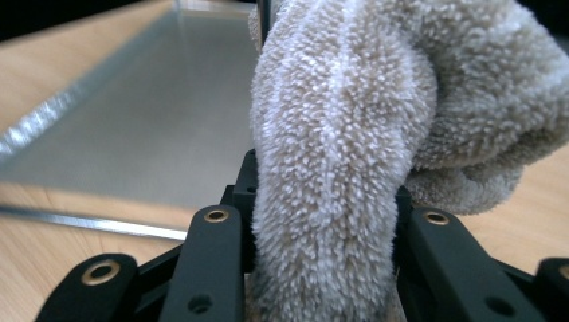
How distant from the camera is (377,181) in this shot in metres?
0.065

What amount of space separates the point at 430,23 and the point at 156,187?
0.735ft

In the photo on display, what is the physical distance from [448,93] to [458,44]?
0.039 feet

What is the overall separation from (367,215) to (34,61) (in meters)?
0.495

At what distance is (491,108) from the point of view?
0.068 metres

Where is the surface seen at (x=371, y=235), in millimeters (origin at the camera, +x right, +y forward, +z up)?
(20, 65, -17)

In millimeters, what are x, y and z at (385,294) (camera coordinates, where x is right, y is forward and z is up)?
(24, 68, -31)

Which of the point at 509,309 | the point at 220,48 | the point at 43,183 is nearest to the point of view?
the point at 509,309

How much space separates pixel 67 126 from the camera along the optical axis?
287 millimetres

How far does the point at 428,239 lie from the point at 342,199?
2.1 centimetres

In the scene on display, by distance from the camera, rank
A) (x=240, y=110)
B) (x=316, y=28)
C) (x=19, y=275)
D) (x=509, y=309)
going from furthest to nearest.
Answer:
(x=240, y=110)
(x=19, y=275)
(x=316, y=28)
(x=509, y=309)

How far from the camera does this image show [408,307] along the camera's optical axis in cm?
7.0

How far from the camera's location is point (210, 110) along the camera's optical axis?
0.313 metres

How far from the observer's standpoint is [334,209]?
0.211ft

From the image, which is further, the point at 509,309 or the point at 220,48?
the point at 220,48

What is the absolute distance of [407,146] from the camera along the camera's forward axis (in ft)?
0.229

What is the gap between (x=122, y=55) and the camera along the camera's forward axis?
400mm

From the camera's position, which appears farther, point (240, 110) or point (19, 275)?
point (240, 110)

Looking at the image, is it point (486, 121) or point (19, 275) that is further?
point (19, 275)

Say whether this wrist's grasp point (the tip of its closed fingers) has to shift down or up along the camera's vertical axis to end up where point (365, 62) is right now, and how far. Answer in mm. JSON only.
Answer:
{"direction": "up", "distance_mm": 29}

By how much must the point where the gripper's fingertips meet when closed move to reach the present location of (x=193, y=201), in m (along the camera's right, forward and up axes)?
(-0.078, 0.113, -0.025)

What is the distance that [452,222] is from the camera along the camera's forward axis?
0.234 feet

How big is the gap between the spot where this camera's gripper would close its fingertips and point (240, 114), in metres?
0.212

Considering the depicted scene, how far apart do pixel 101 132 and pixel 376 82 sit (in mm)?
295

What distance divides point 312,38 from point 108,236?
203 millimetres

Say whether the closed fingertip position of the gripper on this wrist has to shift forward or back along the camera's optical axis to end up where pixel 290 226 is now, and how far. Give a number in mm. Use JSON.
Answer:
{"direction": "back", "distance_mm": 46}

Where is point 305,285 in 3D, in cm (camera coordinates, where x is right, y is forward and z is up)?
(0.5, 6.5, -2.8)
